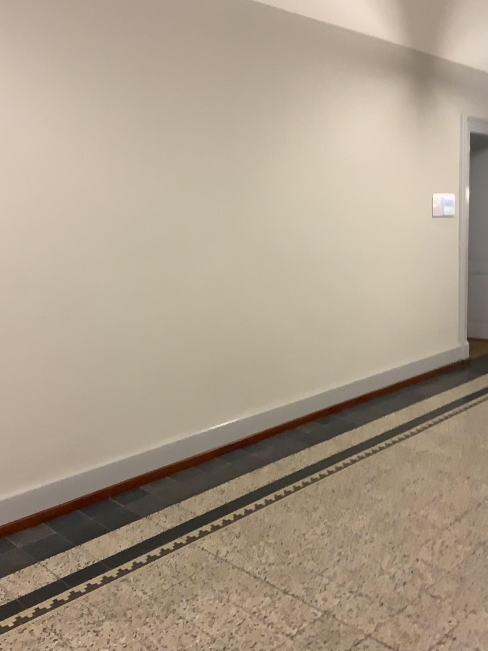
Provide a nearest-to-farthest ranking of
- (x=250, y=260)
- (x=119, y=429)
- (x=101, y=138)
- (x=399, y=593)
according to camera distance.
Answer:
1. (x=399, y=593)
2. (x=101, y=138)
3. (x=119, y=429)
4. (x=250, y=260)

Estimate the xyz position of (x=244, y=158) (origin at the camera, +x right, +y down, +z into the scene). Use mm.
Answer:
(3, -1132, 4245)

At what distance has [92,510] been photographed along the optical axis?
11.3 ft

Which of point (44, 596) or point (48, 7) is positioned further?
point (48, 7)

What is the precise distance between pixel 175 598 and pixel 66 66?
2.65 meters

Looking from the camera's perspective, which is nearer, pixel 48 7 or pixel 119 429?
pixel 48 7

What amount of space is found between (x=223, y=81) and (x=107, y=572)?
299 centimetres

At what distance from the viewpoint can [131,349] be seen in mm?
3736

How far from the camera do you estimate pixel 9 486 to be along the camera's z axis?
3.27 m

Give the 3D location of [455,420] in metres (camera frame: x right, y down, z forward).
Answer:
(1.57, 0.71, 4.75)

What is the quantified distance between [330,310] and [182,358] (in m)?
1.47

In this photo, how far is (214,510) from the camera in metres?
3.43

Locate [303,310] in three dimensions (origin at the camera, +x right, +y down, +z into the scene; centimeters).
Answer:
(45, -11, 478)

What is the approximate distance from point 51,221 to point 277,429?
2332 millimetres

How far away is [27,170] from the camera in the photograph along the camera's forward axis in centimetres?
316

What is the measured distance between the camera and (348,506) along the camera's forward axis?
3.45 m

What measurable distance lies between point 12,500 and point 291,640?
64.1 inches

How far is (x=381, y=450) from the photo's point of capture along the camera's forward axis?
426 cm

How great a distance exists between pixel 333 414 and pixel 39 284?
2665mm

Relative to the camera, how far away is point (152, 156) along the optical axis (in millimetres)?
3716

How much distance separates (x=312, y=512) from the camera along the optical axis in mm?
3387

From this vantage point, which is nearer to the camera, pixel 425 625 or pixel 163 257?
pixel 425 625

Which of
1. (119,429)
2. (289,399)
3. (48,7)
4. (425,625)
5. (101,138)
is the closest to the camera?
(425,625)
